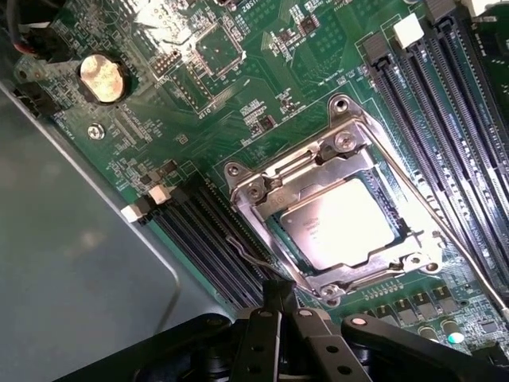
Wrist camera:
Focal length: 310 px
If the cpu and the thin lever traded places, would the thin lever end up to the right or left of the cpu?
Left
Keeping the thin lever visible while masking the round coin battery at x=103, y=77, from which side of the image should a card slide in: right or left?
Left
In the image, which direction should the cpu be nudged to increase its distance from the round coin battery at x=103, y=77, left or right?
Right
